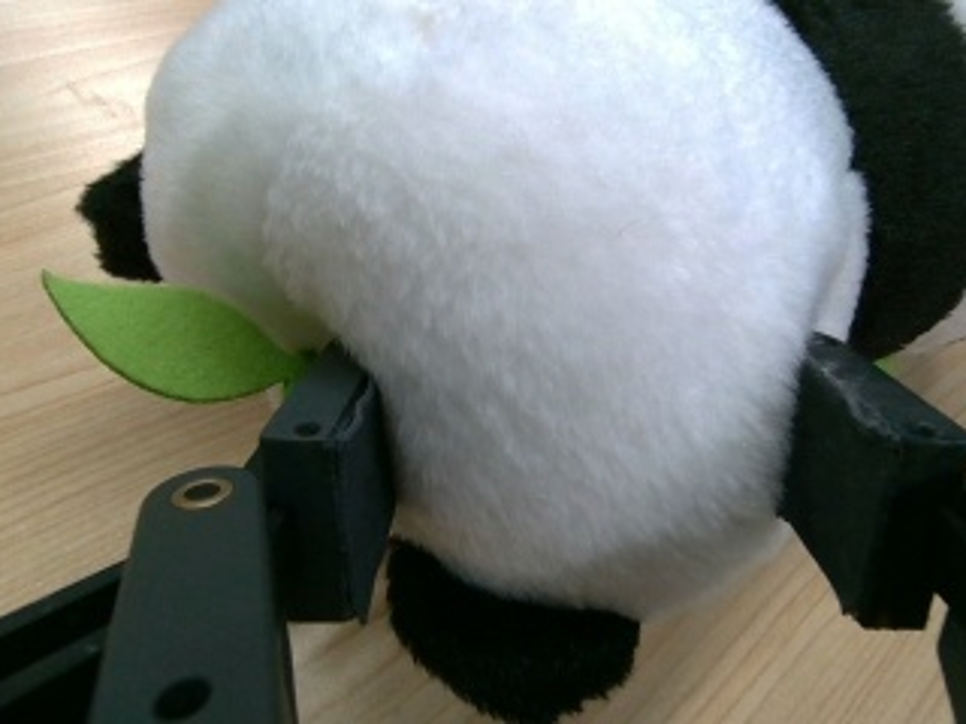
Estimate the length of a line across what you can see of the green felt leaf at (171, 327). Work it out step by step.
Physical span: about 2.0 cm
Edges: (158, 393), (180, 287)
Span in pixels = sqrt((180 - 158)^2 + (393 - 287)^2) = 108 px
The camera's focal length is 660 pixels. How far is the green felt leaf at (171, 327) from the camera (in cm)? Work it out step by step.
Distance from the camera = focal length * physical span / span in pixels = 660 * 2.0 / 108 = 12.2 cm
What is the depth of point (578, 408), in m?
0.096
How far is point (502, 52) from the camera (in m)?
0.097
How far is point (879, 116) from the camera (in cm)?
11.2
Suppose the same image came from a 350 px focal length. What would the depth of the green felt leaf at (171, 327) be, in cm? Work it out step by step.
Distance from the camera = focal length * physical span / span in pixels = 350 * 2.0 / 108 = 6.5 cm
